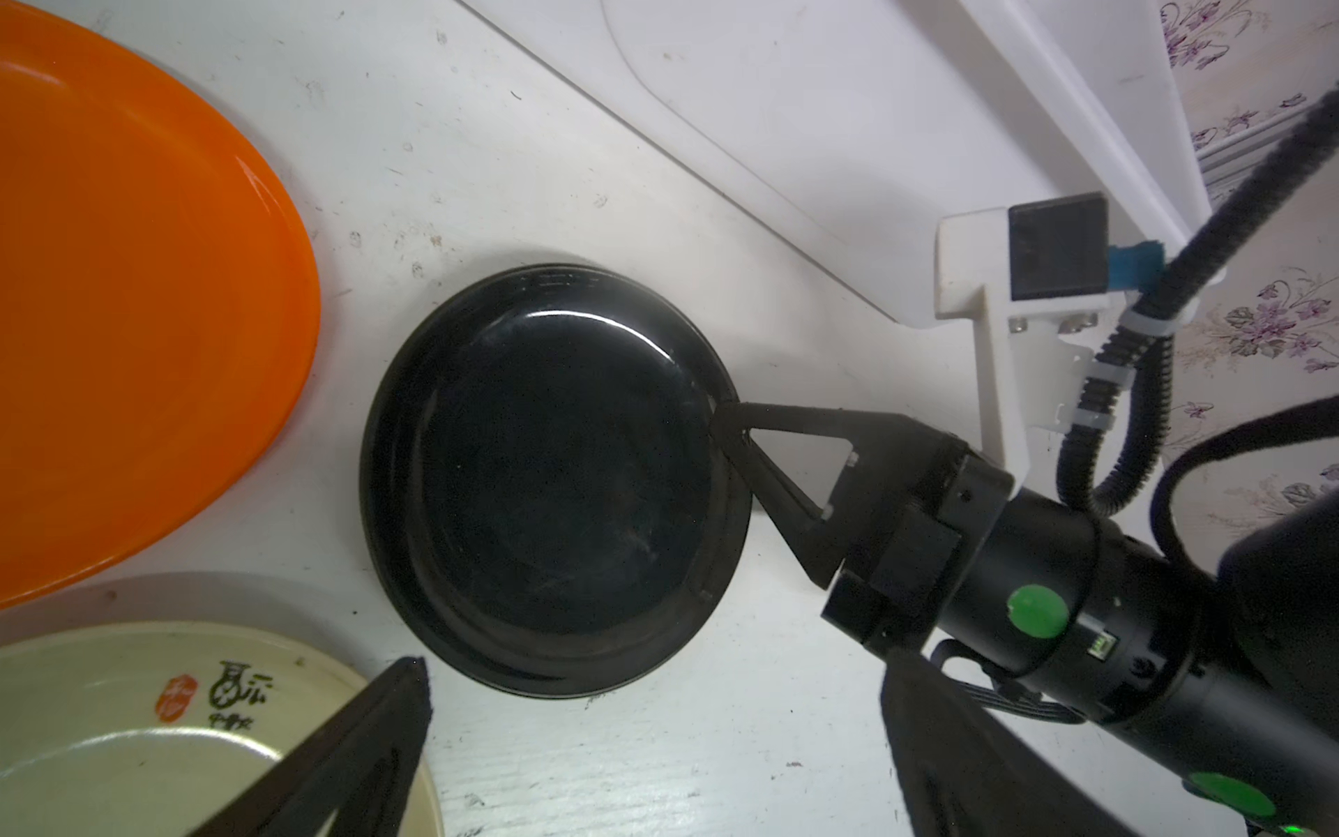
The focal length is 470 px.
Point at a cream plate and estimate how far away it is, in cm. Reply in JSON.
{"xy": [109, 732], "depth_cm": 11.1}
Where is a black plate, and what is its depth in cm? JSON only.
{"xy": [550, 478], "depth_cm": 18.5}
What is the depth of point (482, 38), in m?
0.22
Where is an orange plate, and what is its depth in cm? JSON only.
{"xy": [130, 304], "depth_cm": 13.2}
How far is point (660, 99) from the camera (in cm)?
21.8
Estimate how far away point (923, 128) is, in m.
0.19
